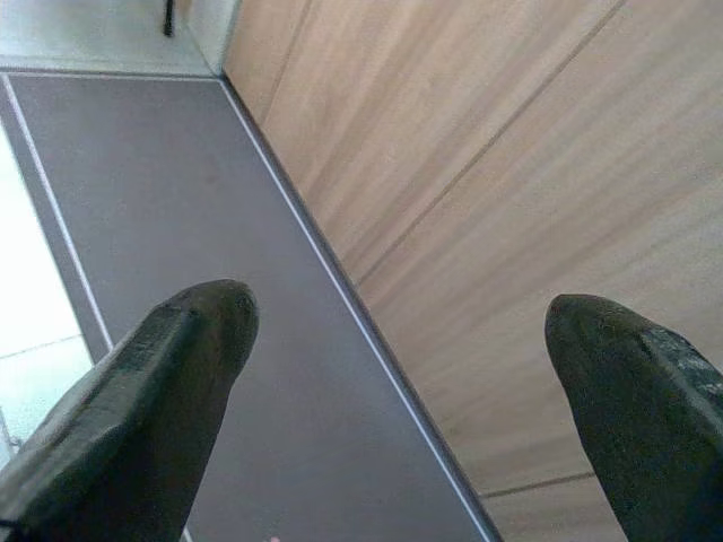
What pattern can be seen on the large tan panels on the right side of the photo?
They have a streaky wood-grain pattern with thin dark seams between panels.
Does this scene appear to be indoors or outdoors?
Indoors
whats closer to the camera pixel x=597, y=164 or pixel x=402, y=226
Pixel x=597, y=164
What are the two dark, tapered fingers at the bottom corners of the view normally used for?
Gripping and picking up objects
How far away from the viewer does pixel x=251, y=78 sit? Answer in mm.
1044 millimetres
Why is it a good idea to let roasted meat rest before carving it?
Resting helps the meat hold on to its juices when it is cut.
Tell me the distance between the camera and the point @ x=507, y=169. Answer in mm.
614 millimetres
